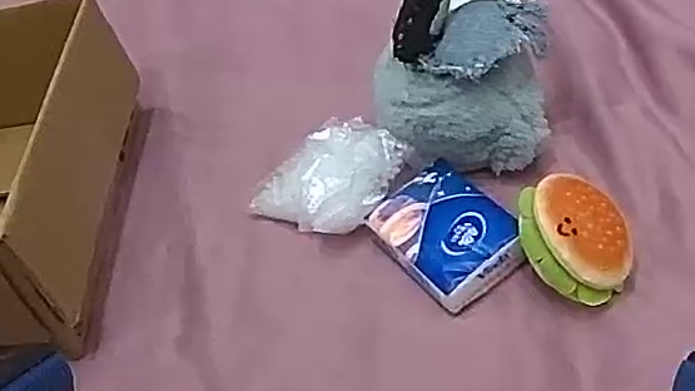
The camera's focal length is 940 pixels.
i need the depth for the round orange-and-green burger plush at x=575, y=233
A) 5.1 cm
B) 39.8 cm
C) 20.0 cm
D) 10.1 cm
B
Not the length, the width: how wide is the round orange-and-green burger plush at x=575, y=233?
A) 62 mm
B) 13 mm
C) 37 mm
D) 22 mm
A
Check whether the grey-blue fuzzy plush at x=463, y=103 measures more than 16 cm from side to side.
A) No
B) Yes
A
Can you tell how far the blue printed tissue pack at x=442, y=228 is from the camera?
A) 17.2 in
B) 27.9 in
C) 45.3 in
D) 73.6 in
A
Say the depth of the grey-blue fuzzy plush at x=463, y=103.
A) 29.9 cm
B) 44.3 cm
B
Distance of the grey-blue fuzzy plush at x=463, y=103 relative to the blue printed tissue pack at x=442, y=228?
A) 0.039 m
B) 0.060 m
B
